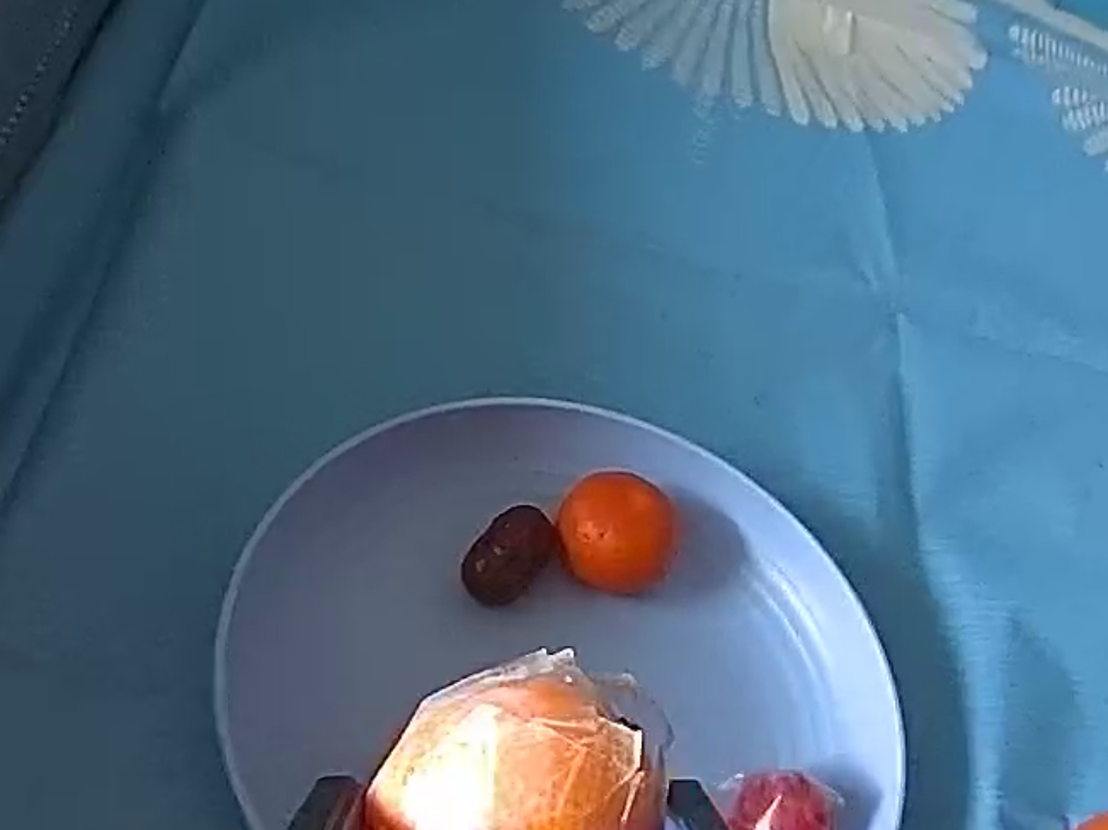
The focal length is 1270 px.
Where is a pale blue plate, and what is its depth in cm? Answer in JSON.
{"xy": [349, 614], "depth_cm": 34.5}
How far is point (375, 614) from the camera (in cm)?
35.0
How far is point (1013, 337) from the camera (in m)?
0.50
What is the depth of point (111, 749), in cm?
30.7
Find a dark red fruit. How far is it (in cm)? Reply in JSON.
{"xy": [519, 538], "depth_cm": 36.6}
